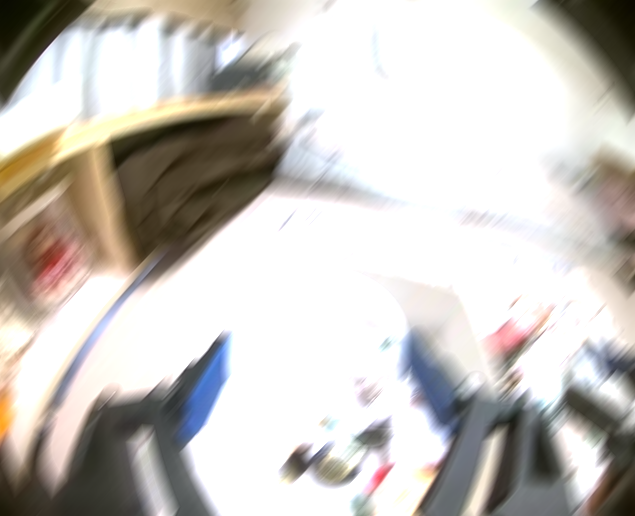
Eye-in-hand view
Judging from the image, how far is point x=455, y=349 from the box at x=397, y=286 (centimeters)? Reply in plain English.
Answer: It's about 11.2 centimeters.
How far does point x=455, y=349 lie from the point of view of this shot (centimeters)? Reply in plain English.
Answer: It's 25.8 centimeters away.
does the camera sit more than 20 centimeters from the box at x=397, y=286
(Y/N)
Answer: Y
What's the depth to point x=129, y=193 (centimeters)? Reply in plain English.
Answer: Maybe 29.1 centimeters.
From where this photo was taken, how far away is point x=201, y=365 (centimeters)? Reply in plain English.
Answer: Depth: 8.4 centimeters.
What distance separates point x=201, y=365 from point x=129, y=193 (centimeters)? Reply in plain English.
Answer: They're about 36.4 centimeters apart.
